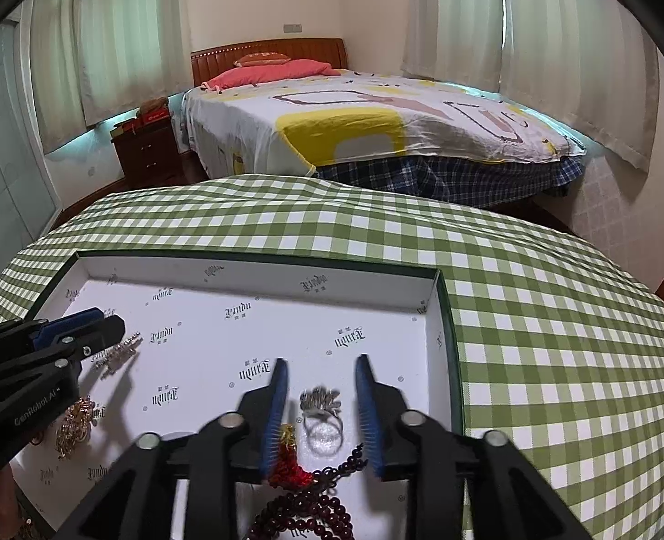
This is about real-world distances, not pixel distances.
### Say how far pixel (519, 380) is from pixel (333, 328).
12.7 cm

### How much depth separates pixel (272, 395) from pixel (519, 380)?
5.4 cm

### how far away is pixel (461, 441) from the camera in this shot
6.3 cm

